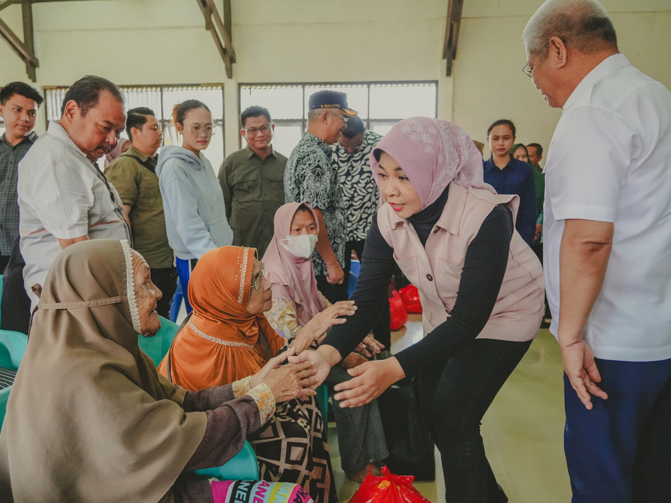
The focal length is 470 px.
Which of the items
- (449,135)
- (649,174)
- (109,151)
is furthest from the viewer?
(109,151)

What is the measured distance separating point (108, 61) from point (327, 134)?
6319 millimetres

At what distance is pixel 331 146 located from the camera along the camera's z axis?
2729mm

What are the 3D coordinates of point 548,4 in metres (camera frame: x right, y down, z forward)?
(0.52, -0.61, 1.15)

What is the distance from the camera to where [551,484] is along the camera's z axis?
1861 mm

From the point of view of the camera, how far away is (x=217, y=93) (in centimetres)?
722

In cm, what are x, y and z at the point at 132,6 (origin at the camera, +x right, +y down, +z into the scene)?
(-310, -374, 714)

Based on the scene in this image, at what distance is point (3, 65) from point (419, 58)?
6.51 m

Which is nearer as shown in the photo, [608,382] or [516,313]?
[608,382]

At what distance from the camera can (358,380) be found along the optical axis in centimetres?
118

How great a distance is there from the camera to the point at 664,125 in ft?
3.30

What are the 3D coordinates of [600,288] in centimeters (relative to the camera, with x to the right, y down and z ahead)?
(60, 8, 105)

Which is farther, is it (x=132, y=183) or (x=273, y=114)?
(x=273, y=114)

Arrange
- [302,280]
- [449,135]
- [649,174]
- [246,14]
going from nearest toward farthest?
[649,174], [449,135], [302,280], [246,14]

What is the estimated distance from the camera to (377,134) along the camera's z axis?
2.85m

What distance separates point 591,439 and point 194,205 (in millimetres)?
2026

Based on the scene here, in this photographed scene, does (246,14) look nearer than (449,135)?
No

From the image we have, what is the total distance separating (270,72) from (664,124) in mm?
6732

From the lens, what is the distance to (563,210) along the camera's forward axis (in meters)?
1.05

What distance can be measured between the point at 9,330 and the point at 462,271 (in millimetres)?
1811

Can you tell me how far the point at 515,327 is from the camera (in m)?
1.29

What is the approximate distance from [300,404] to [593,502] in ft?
2.79

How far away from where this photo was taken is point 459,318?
4.00ft
